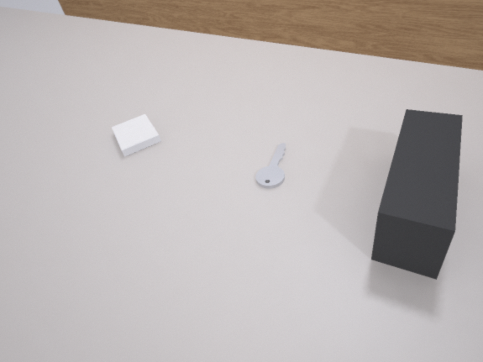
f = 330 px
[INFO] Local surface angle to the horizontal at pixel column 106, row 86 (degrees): 0
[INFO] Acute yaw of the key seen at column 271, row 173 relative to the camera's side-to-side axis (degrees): 60
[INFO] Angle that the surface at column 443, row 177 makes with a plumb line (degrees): 90
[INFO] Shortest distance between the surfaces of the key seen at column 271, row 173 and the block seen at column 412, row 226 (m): 0.074
